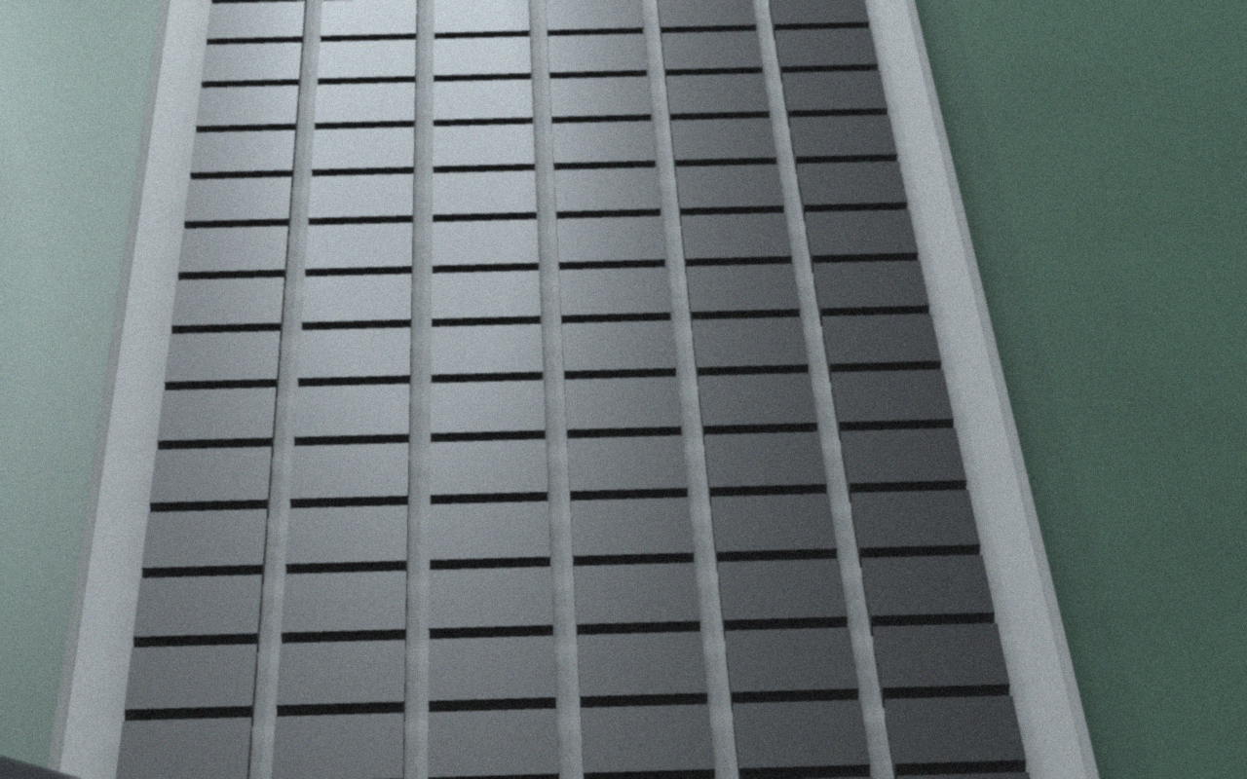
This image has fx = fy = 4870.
Question: Determine whether the spot at pixel 539,722 is located at a distance greater than 100 cm from the camera.
(A) No
(B) Yes
Answer: A

Question: Pick the nearer of the spot at pixel 555,466 and the spot at pixel 1233,159.
(A) the spot at pixel 555,466
(B) the spot at pixel 1233,159
Answer: A

Question: Where along the depth axis is the spot at pixel 847,434, counting from the camera?
(A) 31.1 cm
(B) 67.6 cm
Answer: B

Question: Tell me the distance from the viewpoint to the spot at pixel 274,536.
(A) 30.1 cm
(B) 314.0 cm
(C) 143.7 cm
(D) 65.8 cm
Answer: D

Question: Find the distance between the spot at pixel 528,244 and the camera.
(A) 113.6 cm
(B) 73.6 cm
Answer: B

Question: How much is the distance from the spot at pixel 555,466 to the spot at pixel 274,536?
(A) 9.1 cm
(B) 2.9 cm
(C) 6.2 cm
(D) 4.3 cm
Answer: D

